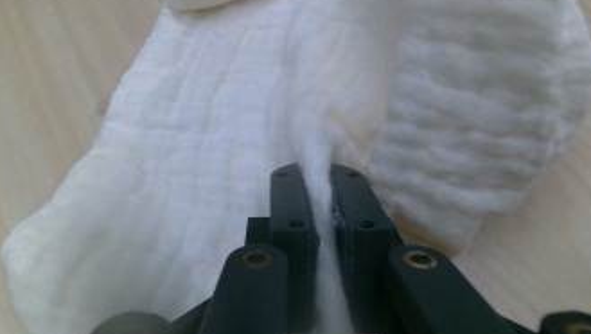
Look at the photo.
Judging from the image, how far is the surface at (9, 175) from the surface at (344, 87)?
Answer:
about 11.1 cm
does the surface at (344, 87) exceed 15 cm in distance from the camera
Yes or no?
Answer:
no
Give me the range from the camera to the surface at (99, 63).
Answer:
about 14.3 cm
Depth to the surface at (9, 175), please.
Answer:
about 12.3 cm
